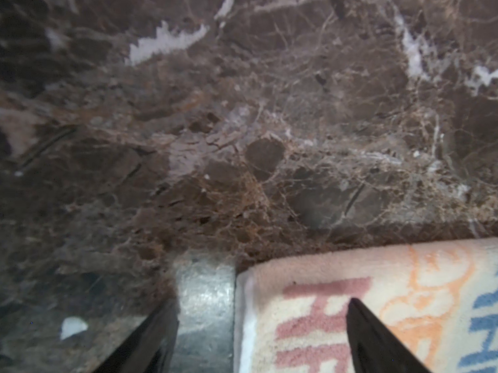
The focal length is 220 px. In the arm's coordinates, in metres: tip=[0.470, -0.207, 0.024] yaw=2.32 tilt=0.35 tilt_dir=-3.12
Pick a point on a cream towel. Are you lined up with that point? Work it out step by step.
Cream towel: pixel (482, 303)
Where the gripper would land: (256, 308)
Offset right in the picture ≈ 0.137 m
Offset up in the picture ≈ -0.022 m (measured in the arm's xy plane; from this camera angle, the point appears above the landing spot)
Picture right, in the arm's axes = (cos(yaw), sin(yaw)) = (cos(2.32), sin(2.32)) = (-0.681, 0.732)
Picture up, in the arm's axes = (-sin(yaw), cos(yaw)) = (-0.732, -0.681)
Move = offset right × picture right + offset up × picture up = 0.137 × (-0.681, 0.732) + (-0.022) × (-0.732, -0.681) = (-0.077, 0.115) m
Target = tip + move = (0.470, -0.207) + (-0.077, 0.115) = (0.393, -0.092) m
Length of the move = √((-0.077)² + 0.115²) = 0.138 m
Lined up (within 0.02 m)? 0.138 ≥ 0.02, so no
